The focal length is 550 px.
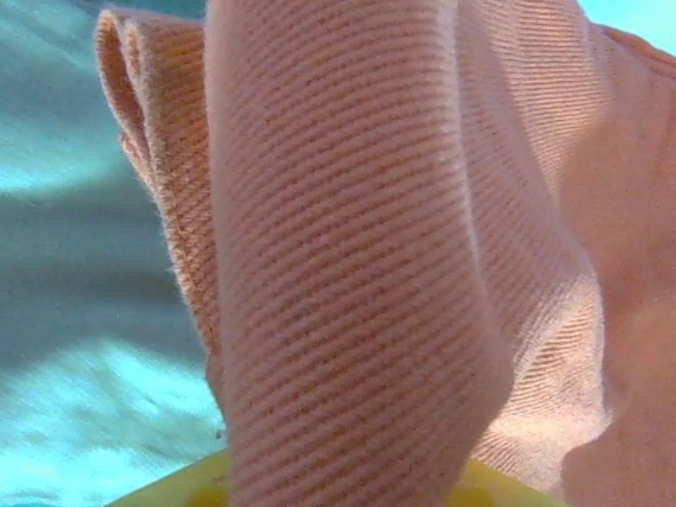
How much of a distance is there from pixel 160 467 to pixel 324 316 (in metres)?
0.24

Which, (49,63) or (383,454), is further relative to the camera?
(49,63)

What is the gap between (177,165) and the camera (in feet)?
0.26

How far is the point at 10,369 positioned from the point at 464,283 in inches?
8.96

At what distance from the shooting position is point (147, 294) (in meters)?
0.26

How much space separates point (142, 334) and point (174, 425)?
0.04 metres

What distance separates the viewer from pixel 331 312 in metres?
0.05

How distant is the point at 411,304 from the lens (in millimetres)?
56

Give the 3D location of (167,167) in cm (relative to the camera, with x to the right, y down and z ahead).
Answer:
(-2.4, -1.2, 7.8)

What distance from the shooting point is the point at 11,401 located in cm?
22.0

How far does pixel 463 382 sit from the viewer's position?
5.8cm

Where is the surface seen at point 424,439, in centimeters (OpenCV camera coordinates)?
(0.9, 1.9, 5.5)

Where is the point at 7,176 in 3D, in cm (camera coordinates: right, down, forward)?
(-14.3, -3.3, 23.4)

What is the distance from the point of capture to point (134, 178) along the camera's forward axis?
0.26 meters

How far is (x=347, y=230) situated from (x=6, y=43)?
0.25 meters

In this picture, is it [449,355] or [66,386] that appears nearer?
[449,355]

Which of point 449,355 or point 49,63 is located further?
point 49,63

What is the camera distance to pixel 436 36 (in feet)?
0.20

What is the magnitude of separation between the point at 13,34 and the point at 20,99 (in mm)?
30

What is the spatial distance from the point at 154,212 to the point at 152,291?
3.9cm

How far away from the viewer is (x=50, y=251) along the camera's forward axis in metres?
0.24
